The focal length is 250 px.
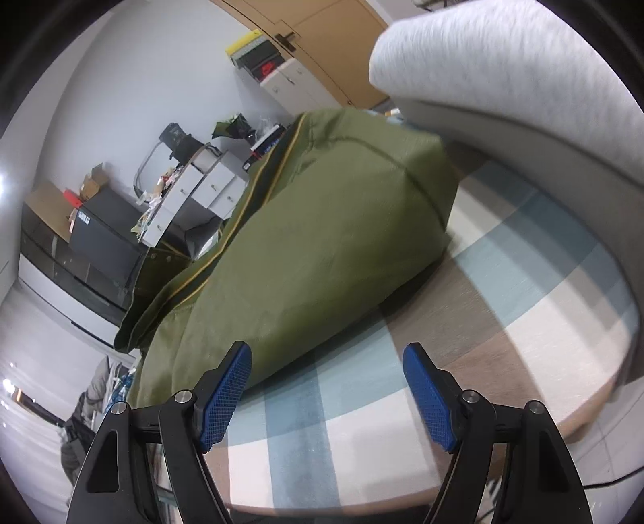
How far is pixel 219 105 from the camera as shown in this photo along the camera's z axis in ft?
4.59

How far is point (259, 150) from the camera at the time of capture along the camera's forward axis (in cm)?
121.2

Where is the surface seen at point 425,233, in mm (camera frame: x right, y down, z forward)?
(51, -24, 122)

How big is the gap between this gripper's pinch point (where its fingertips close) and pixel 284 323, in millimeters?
28

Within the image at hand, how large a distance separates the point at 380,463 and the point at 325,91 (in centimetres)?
162.1

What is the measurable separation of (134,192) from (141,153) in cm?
37.4

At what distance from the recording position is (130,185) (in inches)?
61.25

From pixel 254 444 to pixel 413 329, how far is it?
14.9cm

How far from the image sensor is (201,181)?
1.41m

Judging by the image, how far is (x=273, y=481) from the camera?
0.421 feet

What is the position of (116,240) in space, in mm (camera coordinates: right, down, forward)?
(-1699, -316, 1428)

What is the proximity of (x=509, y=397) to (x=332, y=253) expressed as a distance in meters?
0.11

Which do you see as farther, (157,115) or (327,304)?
(157,115)

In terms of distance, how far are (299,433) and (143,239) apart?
2039mm

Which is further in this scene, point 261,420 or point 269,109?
point 269,109

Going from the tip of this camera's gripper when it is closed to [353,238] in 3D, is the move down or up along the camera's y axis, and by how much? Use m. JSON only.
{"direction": "up", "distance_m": 0.056}

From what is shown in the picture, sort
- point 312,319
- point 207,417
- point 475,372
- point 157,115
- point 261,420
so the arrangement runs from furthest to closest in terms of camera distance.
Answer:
point 157,115, point 261,420, point 312,319, point 475,372, point 207,417

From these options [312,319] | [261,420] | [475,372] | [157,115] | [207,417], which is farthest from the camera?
[157,115]

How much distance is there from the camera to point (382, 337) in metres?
0.15

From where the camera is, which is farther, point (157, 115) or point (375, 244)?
point (157, 115)

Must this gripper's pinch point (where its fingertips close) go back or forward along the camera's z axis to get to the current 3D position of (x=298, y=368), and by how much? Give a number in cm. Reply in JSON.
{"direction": "forward", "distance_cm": 4.7}

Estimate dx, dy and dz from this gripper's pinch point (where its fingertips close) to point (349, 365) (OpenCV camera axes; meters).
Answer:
(0.012, 0.017, 0.021)

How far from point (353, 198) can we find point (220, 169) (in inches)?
63.46

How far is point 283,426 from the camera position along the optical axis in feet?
0.50

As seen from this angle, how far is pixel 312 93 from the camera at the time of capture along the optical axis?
1166mm

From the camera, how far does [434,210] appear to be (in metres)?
0.12

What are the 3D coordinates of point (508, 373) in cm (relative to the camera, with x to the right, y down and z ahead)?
(8.5, 4.4, 8.9)
